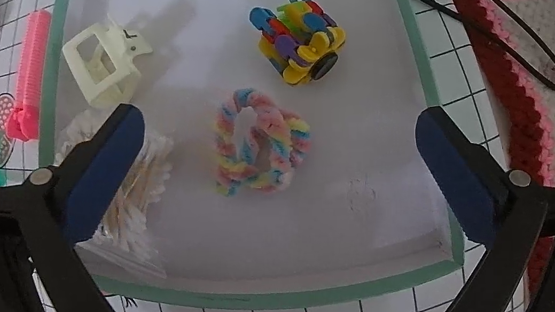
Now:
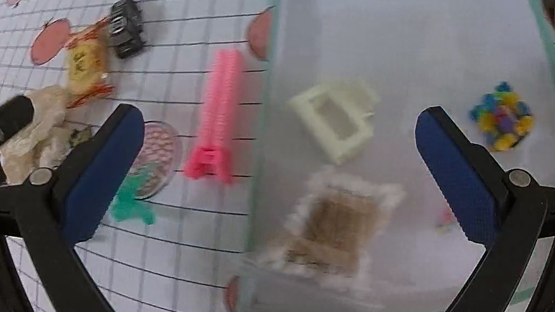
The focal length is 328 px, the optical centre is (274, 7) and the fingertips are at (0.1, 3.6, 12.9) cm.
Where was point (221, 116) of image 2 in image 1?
[27, 76]
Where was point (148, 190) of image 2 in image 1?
[3, 158]
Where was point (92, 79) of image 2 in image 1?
out of view
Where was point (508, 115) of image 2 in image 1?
[289, 34]
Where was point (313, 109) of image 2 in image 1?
[78, 55]
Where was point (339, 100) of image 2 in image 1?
[103, 41]
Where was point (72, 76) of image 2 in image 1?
out of view
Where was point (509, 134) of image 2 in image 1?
[291, 60]
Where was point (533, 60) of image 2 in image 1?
out of view
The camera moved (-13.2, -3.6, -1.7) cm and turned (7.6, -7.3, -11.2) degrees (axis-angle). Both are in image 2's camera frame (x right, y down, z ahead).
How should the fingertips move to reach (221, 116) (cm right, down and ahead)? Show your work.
Same point in image 1: (27, 76)
Lens distortion: too large to triangulate
Depth by eye ≈ 22.7 cm
Right of the camera ≈ -3.8 cm
Down from the camera ≈ 7.9 cm
Offset = (right, down, depth) - fingertips = (-3.8, 7.9, 22.7) - (0.1, 3.6, 12.9) = (-3.9, 4.3, 9.8) cm
Between the fingers? no
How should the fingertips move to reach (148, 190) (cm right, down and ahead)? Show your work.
Same point in image 1: (3, 158)
Lens distortion: too large to triangulate
Depth by eye ≈ 21.9 cm
Right of the camera ≈ -10.1 cm
Down from the camera ≈ 14.6 cm
Offset = (right, down, depth) - fingertips = (-10.1, 14.6, 21.9) - (0.1, 3.6, 12.9) = (-10.2, 11.0, 9.0) cm
Between the fingers? no
